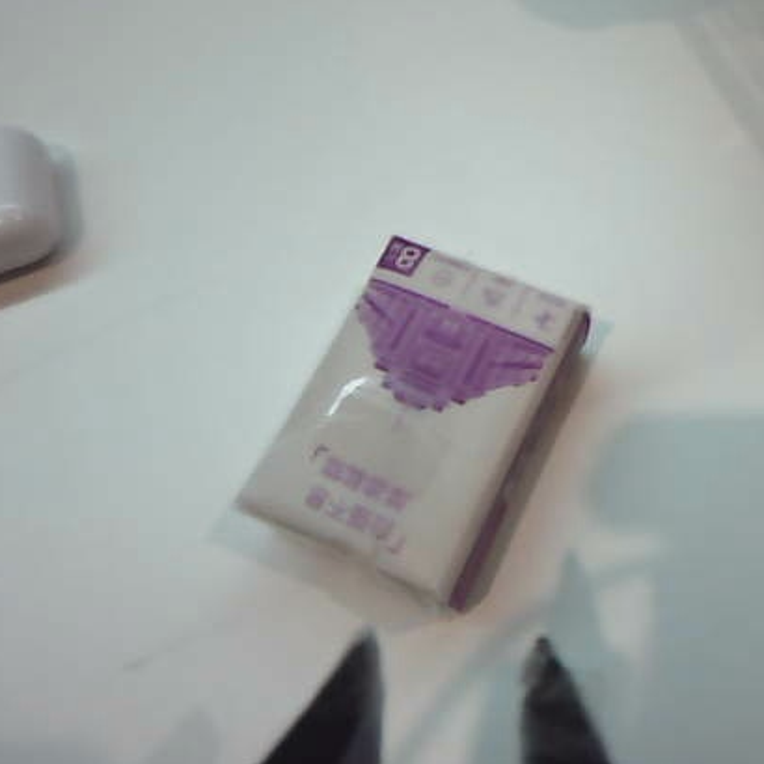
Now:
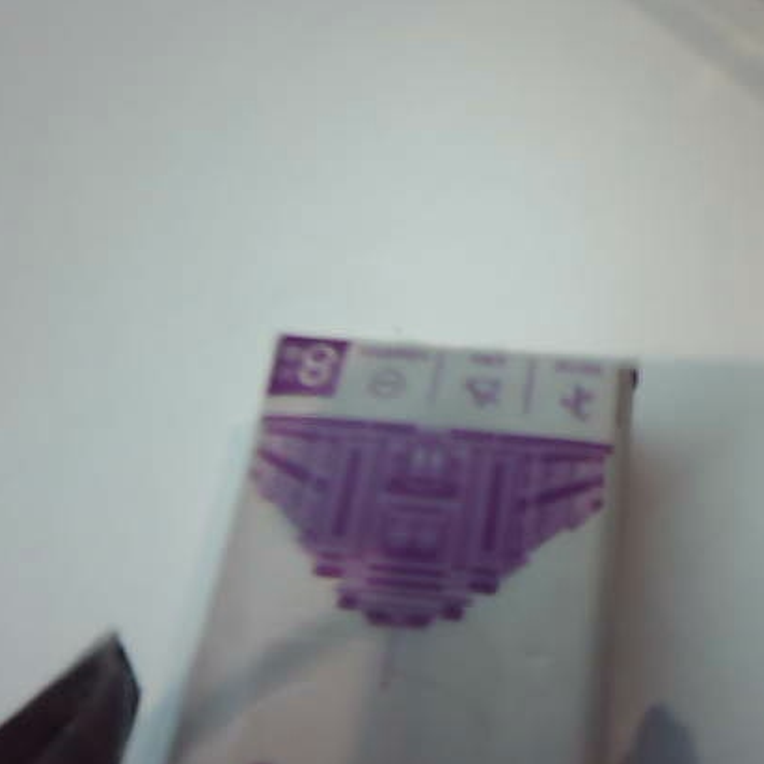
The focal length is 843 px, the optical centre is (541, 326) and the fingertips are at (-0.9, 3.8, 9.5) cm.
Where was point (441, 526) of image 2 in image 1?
[446, 362]
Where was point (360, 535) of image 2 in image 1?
[402, 354]
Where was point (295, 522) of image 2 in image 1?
[371, 337]
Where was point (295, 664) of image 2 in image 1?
[353, 406]
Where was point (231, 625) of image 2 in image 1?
[327, 379]
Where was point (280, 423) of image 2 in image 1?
[378, 284]
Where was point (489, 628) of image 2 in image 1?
[454, 421]
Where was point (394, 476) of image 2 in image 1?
[429, 328]
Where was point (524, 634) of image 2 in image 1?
[471, 430]
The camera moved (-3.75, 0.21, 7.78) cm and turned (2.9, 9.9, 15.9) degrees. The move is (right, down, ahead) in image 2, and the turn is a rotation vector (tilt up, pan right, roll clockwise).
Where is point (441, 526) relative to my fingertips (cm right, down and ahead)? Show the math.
In image 1: (446, 362)
Lens distortion: small
Corrected for the turn = (446, 362) rotated by (-2.9, -9.9, -15.9) degrees = (315, 453)
Shift in x = 315 − 441 = -126 px
Pixels from centre = 315 − 541 = -226 px
Depth = (focal length × move right − pixels from centre × move ahead) / shift = (843 × (-3.75) − (-226) × 7.78) / (-126) = (-3161.25 − (-1758.28)) / (-126) = -1402.97 / (-126) = 11.1 cm
Right of the camera = (x − centre x) × depth / focal length = (441 − 541) × 11.1 / 843 = -1.3 cm
Down from the camera = (y − centre y) × depth / focal length = (526 − 326) × 11.1 / 843 = 2.6 cm
From the fingertips = (right, down, depth) − fingertips = (-1.3, 2.6, 11.1) − (-0.9, 3.8, 9.5) = (-0.4, -1.2, 1.6) cm
Is that point where the fingertips would close? no
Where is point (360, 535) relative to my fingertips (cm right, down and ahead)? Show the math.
In image 1: (402, 354)
Lens distortion: small
Corrected for the turn = (402, 354) rotated by (-2.9, -9.9, -15.9) degrees = (267, 458)
Shift in x = 267 − 360 = -93 px
Pixels from centre = 267 − 541 = -274 px
Depth = (focal length × move right − pixels from centre × move ahead) / shift = (843 × (-3.75) − (-274) × 7.78) / (-93) = (-3161.25 − (-2131.72)) / (-93) = -1029.53 / (-93) = 11.1 cm
Right of the camera = (x − centre x) × depth / focal length = (360 − 541) × 11.1 / 843 = -2.4 cm
Down from the camera = (y − centre y) × depth / focal length = (535 − 326) × 11.1 / 843 = 2.8 cm
From the fingertips = (right, down, depth) − fingertips = (-2.4, 2.8, 11.1) − (-0.9, 3.8, 9.5) = (-1.5, -1.0, 1.6) cm
Is that point where the fingertips would close? no
